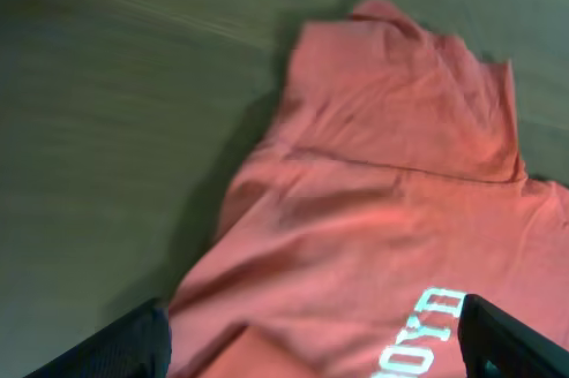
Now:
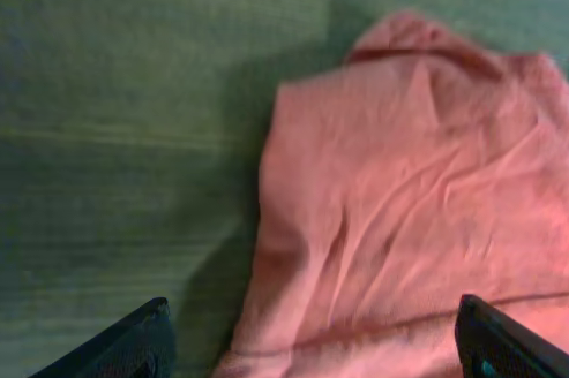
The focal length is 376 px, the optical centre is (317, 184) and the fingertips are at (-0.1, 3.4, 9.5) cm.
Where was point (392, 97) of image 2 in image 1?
[363, 40]
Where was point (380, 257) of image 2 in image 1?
[344, 123]
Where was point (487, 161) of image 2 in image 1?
[408, 82]
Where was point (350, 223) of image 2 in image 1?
[331, 102]
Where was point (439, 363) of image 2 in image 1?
[367, 188]
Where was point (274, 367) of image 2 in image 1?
[281, 149]
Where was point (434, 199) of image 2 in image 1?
[379, 102]
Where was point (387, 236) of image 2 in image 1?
[349, 115]
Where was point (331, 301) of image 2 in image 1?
[315, 136]
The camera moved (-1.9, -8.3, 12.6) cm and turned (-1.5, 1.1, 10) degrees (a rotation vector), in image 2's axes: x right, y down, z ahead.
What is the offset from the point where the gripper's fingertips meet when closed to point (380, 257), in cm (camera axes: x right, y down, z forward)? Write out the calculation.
In image 1: (344, 123)
Lens distortion: small
Without the rotation = (344, 123) rotated by (1.5, -1.1, -10) degrees = (325, 110)
Parallax in y = 110 − 257 = -147 px
Pixels from centre = 110 − 184 = -74 px
Depth = (focal length × move down − pixels from centre × move ahead) / parallax = (376 × (-8.3) − (-74) × 12.6) / (-147) = (-3120.8 − (-932.4)) / (-147) = -2188.4 / (-147) = 14.9 cm
Right of the camera = (x − centre x) × depth / focal length = (380 − 317) × 14.9 / 376 = 2.5 cm
Down from the camera = (y − centre y) × depth / focal length = (257 − 184) × 14.9 / 376 = 2.9 cm
Offset = (right, down, depth) − fingertips = (2.5, 2.9, 14.9) − (-0.1, 3.4, 9.5) = (2.6, -0.5, 5.4) cm
Is that point where the fingertips would close? no
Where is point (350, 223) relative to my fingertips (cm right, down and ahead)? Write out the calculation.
In image 1: (331, 102)
Lens distortion: small
Without the rotation = (331, 102) rotated by (1.5, -1.1, -10) degrees = (308, 91)
Parallax in y = 91 − 223 = -132 px
Pixels from centre = 91 − 184 = -93 px
Depth = (focal length × move down − pixels from centre × move ahead) / parallax = (376 × (-8.3) − (-93) × 12.6) / (-132) = (-3120.8 − (-1171.8)) / (-132) = -1949 / (-132) = 14.8 cm
Right of the camera = (x − centre x) × depth / focal length = (350 − 317) × 14.8 / 376 = 1.3 cm
Down from the camera = (y − centre y) × depth / focal length = (223 − 184) × 14.8 / 376 = 1.5 cm
Offset = (right, down, depth) − fingertips = (1.3, 1.5, 14.8) − (-0.1, 3.4, 9.5) = (1.4, -1.9, 5.3) cm
Is that point where the fingertips would close? no
